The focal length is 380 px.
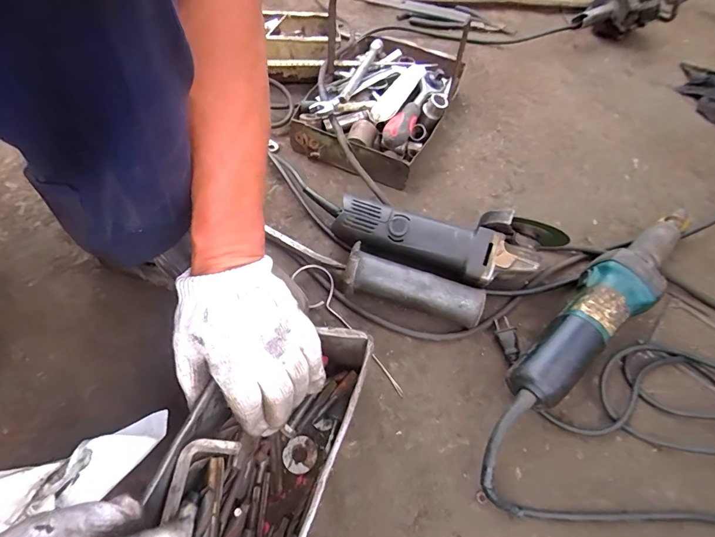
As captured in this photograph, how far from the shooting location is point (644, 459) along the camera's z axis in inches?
15.72

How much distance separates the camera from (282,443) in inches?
15.02

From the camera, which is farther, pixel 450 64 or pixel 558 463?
pixel 450 64

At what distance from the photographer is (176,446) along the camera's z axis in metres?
0.292

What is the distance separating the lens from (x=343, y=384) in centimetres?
39.1

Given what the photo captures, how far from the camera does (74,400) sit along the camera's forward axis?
15.86 inches

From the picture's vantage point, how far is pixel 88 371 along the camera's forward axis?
41.9cm

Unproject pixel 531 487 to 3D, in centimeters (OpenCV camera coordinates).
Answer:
(17.3, 21.8, 38.0)

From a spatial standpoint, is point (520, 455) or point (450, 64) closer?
point (520, 455)

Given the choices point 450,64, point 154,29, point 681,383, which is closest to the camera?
point 154,29

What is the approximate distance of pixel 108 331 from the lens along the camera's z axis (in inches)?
17.40

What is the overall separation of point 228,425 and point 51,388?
220mm

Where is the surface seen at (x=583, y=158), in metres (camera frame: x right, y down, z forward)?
(0.380, -0.184, 0.642)

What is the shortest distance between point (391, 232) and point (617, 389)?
1.042ft

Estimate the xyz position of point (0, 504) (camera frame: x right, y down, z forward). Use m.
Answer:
(-0.279, 0.184, 0.298)

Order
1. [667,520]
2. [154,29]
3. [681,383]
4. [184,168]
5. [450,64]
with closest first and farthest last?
[154,29]
[184,168]
[667,520]
[681,383]
[450,64]

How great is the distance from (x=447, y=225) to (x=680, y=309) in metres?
0.330

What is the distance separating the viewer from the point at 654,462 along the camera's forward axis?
39.7 centimetres

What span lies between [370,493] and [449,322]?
20.5 centimetres

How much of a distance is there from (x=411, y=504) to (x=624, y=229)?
0.485 meters

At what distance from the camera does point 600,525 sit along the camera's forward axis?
1.193 feet

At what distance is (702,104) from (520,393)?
2.634 feet

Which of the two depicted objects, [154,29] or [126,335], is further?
[126,335]
